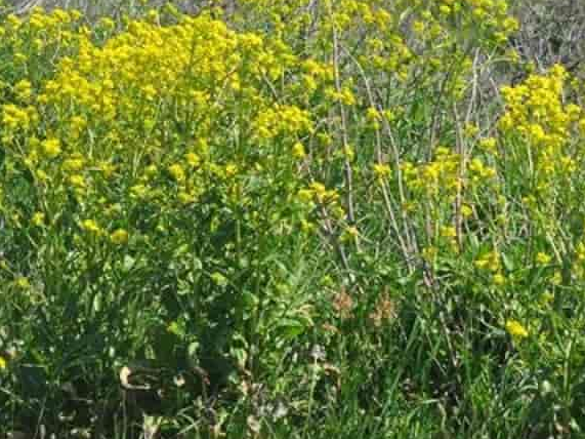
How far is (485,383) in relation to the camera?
20.0 ft

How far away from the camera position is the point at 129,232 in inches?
241

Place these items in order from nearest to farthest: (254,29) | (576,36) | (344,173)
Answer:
(344,173)
(254,29)
(576,36)

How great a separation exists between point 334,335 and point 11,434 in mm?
896

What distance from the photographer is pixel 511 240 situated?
6.58m

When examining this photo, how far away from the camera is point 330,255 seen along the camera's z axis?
665 cm

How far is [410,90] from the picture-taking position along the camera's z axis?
26.5 ft

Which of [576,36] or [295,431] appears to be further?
[576,36]

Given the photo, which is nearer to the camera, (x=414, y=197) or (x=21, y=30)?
(x=414, y=197)

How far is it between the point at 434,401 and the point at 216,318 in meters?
0.58

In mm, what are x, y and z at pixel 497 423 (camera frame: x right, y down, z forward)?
(498, 494, 6022)

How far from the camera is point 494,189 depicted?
6809 millimetres

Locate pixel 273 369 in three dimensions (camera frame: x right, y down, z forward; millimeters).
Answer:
(-48, 373, 6160)

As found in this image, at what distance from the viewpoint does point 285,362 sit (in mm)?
6353

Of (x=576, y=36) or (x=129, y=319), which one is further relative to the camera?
(x=576, y=36)

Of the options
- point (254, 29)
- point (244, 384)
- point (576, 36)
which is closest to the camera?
point (244, 384)

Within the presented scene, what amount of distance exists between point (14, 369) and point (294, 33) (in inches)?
96.2

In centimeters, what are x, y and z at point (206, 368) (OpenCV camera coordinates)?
(-21, 37, 613)

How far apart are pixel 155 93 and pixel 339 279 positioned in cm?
71

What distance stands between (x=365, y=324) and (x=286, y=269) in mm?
479

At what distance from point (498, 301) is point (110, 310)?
95cm

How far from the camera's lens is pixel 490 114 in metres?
9.97

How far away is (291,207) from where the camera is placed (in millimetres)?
5980
